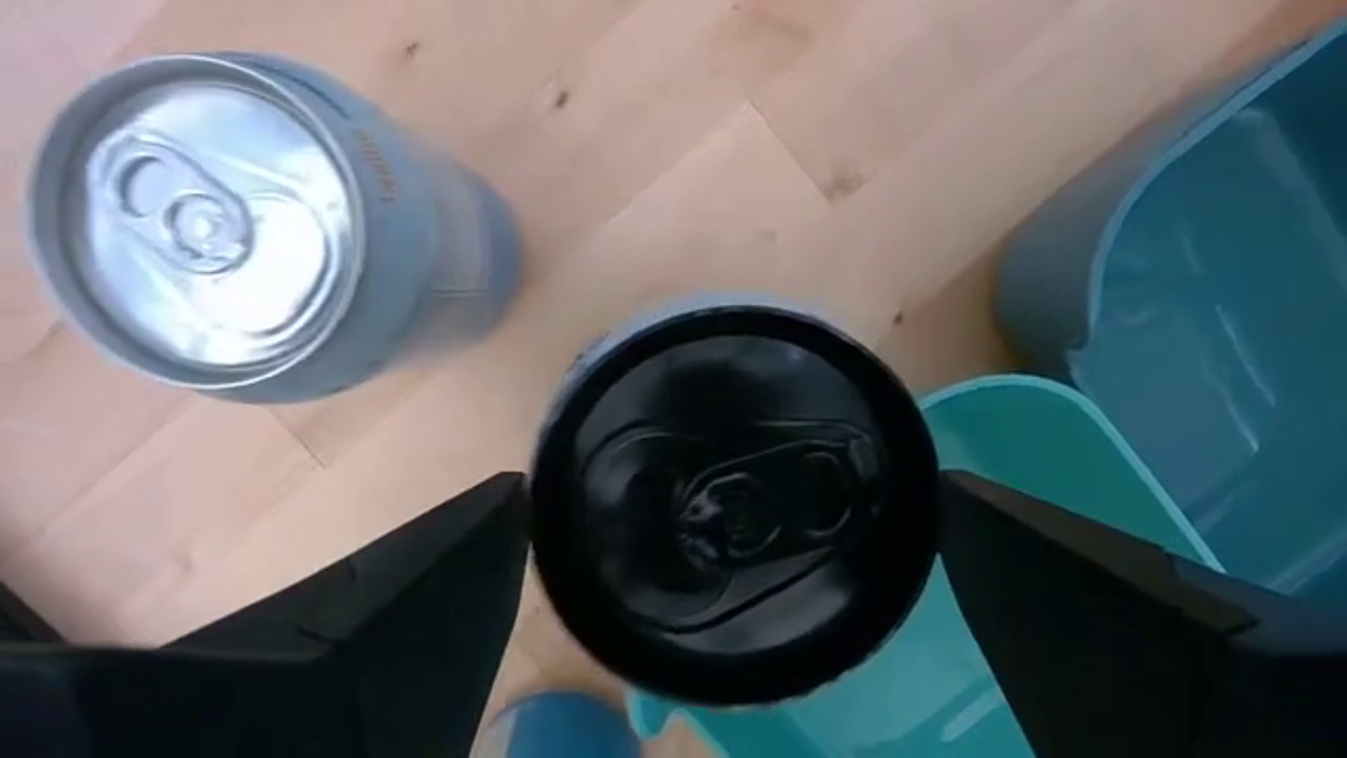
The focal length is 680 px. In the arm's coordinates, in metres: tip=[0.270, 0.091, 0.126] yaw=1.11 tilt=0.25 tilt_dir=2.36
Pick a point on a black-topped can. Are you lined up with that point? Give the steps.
Black-topped can: at (731, 502)
Where the gripper would land: (742, 504)
Gap right in the picture ≈ -0.005 m
Gap up in the picture ≈ 0.005 m
Picture right, in the arm's axes = (cos(yaw), sin(yaw)) = (cos(1.11), sin(1.11)) = (0.445, 0.896)
Picture up, in the arm's axes = (-sin(yaw), cos(yaw)) = (-0.896, 0.445)
Move = gap right * picture right + gap up * picture up = -0.005 * (0.445, 0.896) + 0.005 * (-0.896, 0.445) = (-0.007, -0.002) m
New position = tip + move = (0.270, 0.091) + (-0.007, -0.002) = (0.263, 0.089) m
Distance to move = sqrt((-0.007)^2 + (-0.002)^2) = 0.007 m
Lined up (within 0.02 m)? 0.007 < 0.02, so yes
